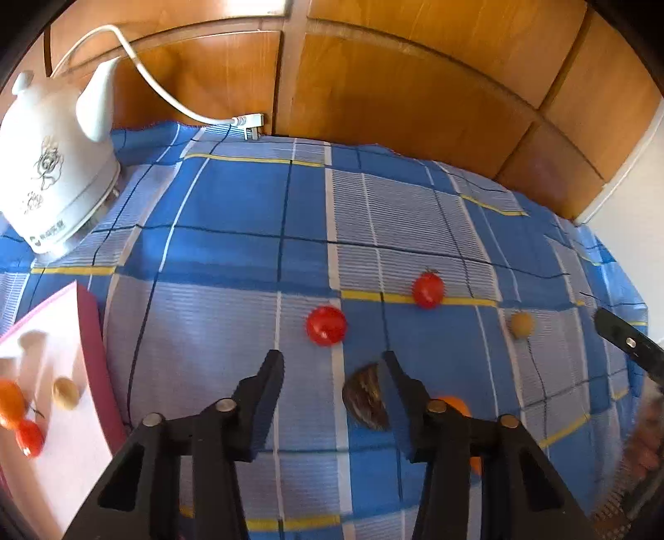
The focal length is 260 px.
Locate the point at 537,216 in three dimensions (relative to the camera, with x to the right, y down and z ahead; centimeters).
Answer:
(39.2, -13.8, 34.9)

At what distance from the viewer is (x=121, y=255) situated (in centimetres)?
15.7

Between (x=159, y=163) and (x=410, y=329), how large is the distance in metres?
0.32

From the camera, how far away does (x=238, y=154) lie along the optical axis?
9.70 inches

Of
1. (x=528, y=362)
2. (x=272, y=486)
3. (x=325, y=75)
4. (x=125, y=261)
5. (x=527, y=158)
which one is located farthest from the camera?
(x=527, y=158)

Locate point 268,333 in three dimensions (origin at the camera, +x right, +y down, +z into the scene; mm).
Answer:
(-40, 29, 162)

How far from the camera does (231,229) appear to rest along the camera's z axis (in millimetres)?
194

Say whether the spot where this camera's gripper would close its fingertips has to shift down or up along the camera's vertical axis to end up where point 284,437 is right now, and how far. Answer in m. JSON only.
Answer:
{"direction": "down", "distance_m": 0.053}

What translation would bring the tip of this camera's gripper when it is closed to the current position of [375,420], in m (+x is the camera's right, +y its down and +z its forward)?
(0.027, 0.040, 0.001)

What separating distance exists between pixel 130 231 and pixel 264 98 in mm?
227

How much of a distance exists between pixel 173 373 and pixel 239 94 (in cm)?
31.9

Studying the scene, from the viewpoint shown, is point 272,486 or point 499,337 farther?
point 499,337

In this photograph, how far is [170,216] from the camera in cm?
18.6

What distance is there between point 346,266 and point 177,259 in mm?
133

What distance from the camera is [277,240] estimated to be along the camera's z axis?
0.20 meters

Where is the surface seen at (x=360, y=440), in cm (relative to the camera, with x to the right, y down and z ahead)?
(2.0, 9.5, 14.1)

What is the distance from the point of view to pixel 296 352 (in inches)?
6.34

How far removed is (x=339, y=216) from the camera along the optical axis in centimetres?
22.7

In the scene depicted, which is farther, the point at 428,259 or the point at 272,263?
the point at 428,259

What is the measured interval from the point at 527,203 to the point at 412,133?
27.3cm

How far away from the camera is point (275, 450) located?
0.417ft

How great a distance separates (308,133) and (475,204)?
0.816 feet

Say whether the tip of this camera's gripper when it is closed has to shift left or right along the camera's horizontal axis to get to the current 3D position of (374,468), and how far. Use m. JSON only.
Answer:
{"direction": "right", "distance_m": 0.029}

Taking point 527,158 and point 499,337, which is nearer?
point 499,337

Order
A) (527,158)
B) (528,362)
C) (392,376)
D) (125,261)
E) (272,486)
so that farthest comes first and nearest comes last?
1. (527,158)
2. (528,362)
3. (125,261)
4. (272,486)
5. (392,376)

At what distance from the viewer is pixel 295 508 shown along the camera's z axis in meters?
0.11

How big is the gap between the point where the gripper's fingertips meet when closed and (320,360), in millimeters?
34
